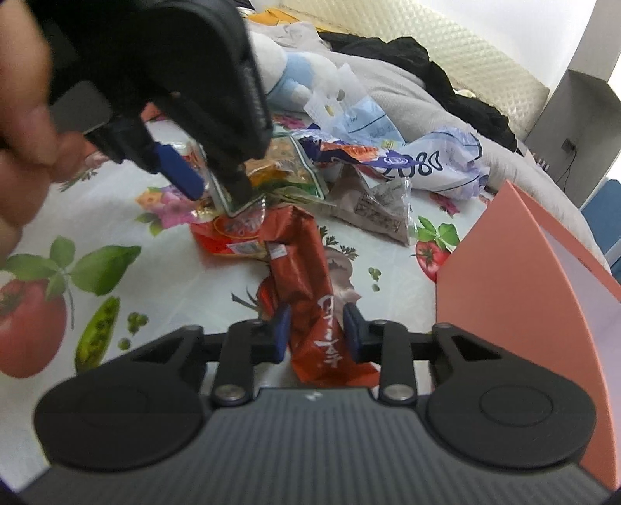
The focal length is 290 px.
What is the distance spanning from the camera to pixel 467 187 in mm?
356

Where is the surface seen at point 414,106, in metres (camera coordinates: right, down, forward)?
(0.185, -0.249, 0.475)

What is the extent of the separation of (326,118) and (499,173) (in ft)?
1.269

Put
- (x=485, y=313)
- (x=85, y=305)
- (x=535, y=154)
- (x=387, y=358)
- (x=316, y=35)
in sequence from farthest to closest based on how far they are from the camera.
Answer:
(x=535, y=154) > (x=316, y=35) > (x=485, y=313) > (x=85, y=305) > (x=387, y=358)

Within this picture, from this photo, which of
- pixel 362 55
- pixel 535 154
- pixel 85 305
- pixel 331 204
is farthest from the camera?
pixel 535 154

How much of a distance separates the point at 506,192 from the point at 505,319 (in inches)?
4.39

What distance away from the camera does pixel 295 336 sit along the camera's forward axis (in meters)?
0.134

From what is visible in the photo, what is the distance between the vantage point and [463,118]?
1.962 ft

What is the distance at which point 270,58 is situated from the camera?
316 mm

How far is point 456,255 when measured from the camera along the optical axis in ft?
0.786

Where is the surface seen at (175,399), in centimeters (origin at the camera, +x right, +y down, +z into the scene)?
(-3.0, 3.4, 4.9)

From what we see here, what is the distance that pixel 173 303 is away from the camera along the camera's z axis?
0.152 m

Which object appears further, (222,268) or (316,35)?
(316,35)

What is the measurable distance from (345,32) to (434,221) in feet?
5.278

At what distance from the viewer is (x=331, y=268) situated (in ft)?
0.725

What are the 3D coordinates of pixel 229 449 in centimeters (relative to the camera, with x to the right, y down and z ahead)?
(-1.5, 3.7, 3.9)

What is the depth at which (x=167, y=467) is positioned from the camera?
1.26 inches

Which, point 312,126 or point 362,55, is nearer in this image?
point 312,126

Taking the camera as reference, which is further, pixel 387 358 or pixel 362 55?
pixel 362 55

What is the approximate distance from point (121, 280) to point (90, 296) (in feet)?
0.076

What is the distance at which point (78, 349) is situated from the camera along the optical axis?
0.105 metres

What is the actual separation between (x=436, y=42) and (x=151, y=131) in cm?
171.7

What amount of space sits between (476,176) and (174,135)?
0.391 metres
